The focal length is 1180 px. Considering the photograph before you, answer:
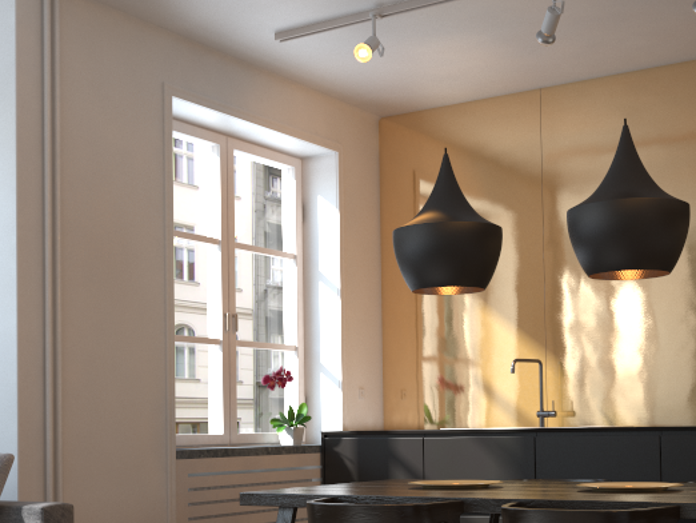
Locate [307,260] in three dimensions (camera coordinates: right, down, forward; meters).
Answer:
(-0.24, 0.00, 6.92)

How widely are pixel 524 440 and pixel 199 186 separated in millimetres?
47652

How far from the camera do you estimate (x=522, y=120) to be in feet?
22.3

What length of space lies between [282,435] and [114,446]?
4.71ft

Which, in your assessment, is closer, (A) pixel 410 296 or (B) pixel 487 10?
(B) pixel 487 10

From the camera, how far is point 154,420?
17.6 feet

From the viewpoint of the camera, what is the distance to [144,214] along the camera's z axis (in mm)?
5463

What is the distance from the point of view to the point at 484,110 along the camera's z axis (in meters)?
6.93

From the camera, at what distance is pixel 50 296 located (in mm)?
4871

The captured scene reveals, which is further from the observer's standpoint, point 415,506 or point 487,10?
point 487,10

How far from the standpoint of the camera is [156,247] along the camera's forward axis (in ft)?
18.1

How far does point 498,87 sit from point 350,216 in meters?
1.11

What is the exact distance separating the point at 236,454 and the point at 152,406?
2.14 ft

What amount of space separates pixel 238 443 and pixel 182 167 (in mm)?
46885

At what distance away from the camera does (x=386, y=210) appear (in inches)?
284

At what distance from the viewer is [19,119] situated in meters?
4.89

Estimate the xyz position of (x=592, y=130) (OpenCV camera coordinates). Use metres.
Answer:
(1.33, -0.71, 6.56)

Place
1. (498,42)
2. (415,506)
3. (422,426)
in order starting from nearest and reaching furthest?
(415,506), (498,42), (422,426)

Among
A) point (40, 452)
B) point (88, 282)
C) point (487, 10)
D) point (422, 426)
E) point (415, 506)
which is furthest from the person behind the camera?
point (422, 426)

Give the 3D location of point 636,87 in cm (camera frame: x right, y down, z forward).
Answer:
(154, -92, 645)

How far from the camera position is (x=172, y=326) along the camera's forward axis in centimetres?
552

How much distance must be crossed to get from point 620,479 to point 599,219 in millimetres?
2014

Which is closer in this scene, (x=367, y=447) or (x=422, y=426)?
(x=367, y=447)
